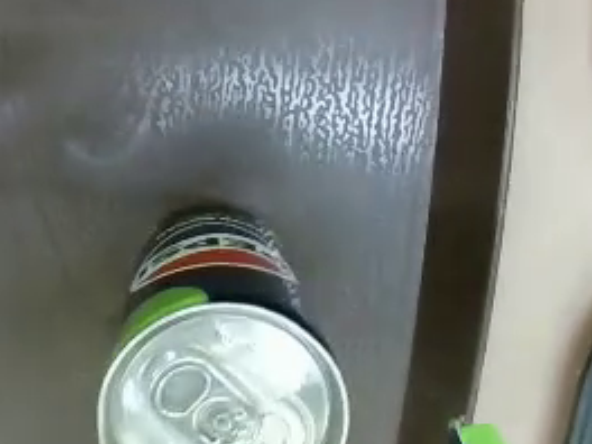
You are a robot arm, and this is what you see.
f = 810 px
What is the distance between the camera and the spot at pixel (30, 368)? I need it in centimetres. 27.9 centimetres
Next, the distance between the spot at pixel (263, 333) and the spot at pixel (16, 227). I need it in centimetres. 14.0 centimetres
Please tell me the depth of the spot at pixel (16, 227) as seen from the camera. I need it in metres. 0.268 metres
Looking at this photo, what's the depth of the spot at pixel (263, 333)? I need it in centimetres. 16.1 centimetres
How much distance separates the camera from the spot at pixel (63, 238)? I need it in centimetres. 27.0 centimetres
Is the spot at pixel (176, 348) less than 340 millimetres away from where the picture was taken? Yep
